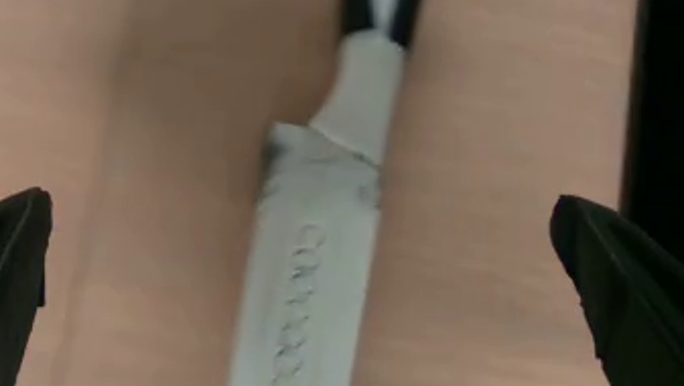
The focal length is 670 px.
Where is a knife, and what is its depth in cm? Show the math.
Location: (321, 210)
Endpoints: (259, 208), (377, 229)
Apparent size = sqrt((377 - 259)**2 + (229 - 208)**2) = 120 px
Actual size ~ 4.4 cm
Distance from the camera = focal length * actual size / apparent size = 670 * 4.4 / 120 = 24.6 cm
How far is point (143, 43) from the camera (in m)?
0.271
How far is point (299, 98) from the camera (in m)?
0.268
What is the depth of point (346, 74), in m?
0.254
